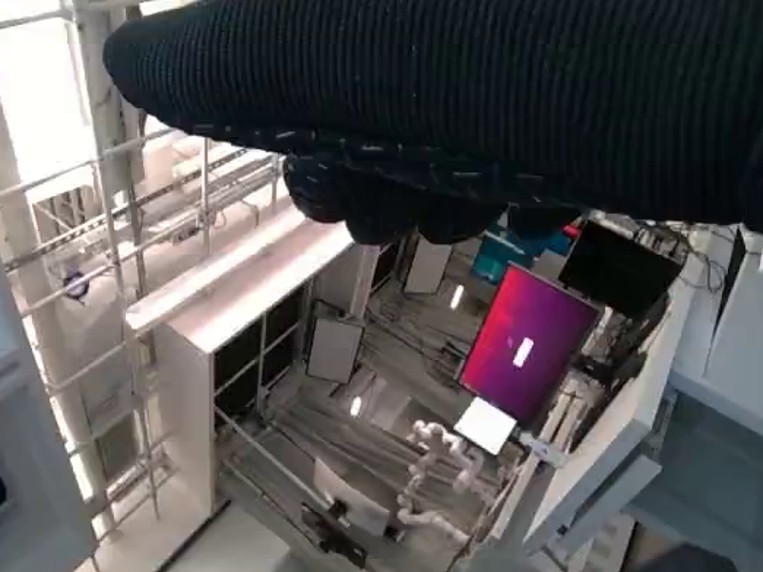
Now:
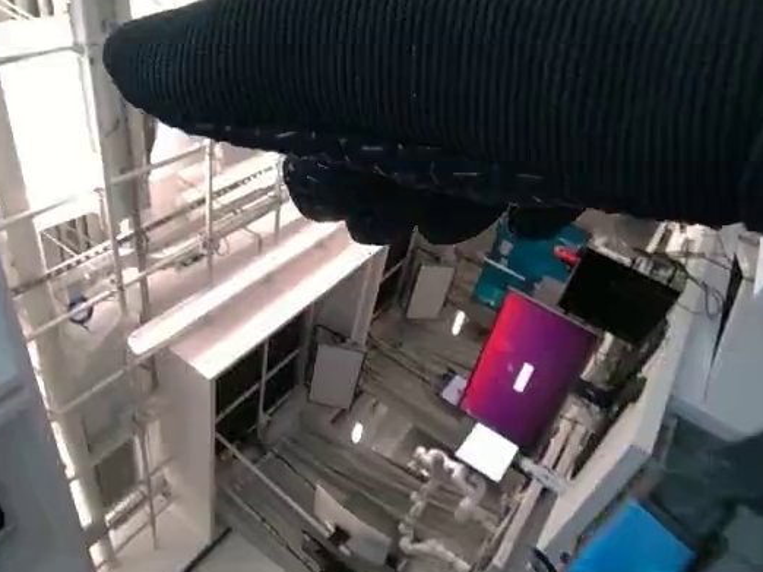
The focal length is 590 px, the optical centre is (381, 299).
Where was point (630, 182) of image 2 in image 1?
on the gripper
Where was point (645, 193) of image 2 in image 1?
on the gripper
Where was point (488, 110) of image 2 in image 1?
on the gripper
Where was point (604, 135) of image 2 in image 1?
on the gripper
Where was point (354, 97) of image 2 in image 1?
on the gripper
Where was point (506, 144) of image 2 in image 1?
on the gripper
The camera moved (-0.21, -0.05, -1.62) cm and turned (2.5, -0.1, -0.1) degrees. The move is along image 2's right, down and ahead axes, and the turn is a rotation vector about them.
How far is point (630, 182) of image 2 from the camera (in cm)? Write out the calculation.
Same point in image 1: it moves with the camera, so can't triangulate
Estimated depth ~ 6.0 cm
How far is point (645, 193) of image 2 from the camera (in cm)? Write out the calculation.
Same point in image 1: it moves with the camera, so can't triangulate
Estimated depth ~ 6.0 cm
